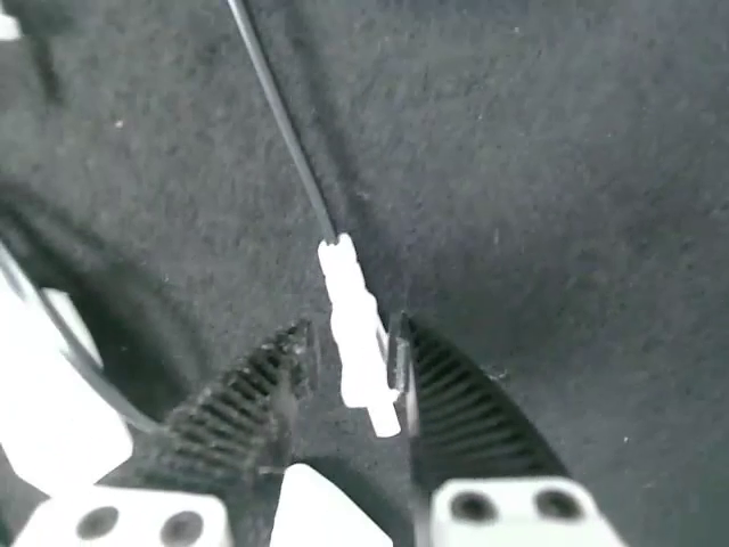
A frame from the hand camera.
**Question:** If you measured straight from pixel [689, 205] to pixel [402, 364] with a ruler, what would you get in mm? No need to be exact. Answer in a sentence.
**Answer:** My estimate is 77 mm.

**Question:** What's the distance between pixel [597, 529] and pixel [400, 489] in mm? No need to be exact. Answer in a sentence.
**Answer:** My estimate is 93 mm.

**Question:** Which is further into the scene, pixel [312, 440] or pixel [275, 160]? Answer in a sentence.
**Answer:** The more distant is pixel [312, 440].

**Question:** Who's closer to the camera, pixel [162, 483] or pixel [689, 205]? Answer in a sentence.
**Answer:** Pixel [162, 483] is in front.

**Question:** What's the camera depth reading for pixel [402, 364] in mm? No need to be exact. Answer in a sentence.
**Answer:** It's roughly 116 mm from the lens.

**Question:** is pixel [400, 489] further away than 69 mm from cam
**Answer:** Yes.

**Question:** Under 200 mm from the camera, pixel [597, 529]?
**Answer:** Yes.

